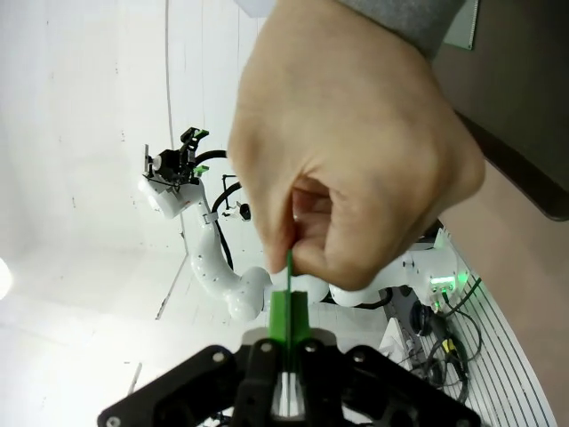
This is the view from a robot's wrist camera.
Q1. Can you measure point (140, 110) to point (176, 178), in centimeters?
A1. About 269.1 centimeters.

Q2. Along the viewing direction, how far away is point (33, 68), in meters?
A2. About 2.614 meters.

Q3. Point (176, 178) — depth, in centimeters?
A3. About 79.3 centimeters.

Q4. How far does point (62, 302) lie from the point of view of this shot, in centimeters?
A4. About 292.8 centimeters.

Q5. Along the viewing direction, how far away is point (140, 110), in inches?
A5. About 116.4 inches.

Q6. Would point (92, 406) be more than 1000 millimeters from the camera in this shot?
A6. Yes.

